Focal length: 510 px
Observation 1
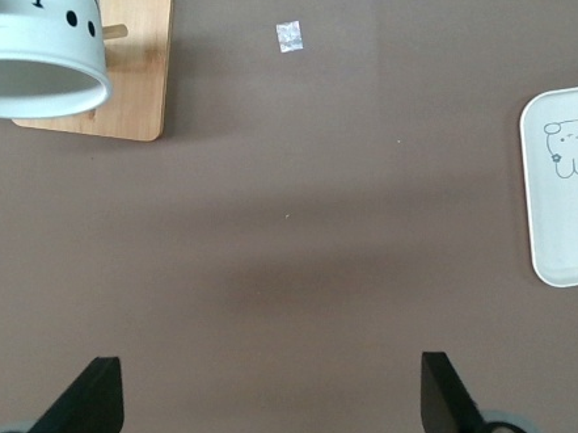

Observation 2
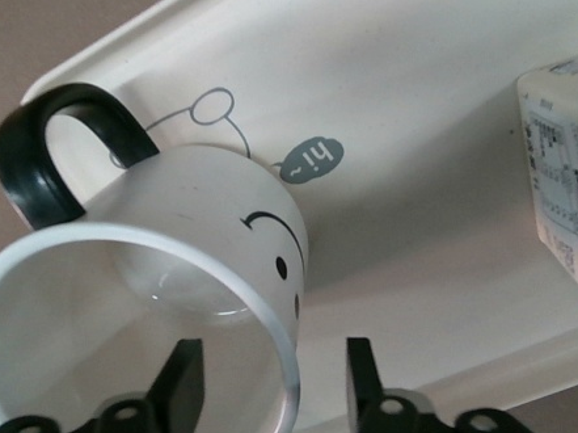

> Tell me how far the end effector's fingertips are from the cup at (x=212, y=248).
0.057 m
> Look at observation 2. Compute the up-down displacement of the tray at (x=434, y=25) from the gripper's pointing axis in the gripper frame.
0.114 m up
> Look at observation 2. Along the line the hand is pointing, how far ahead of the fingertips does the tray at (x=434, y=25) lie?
0.031 m
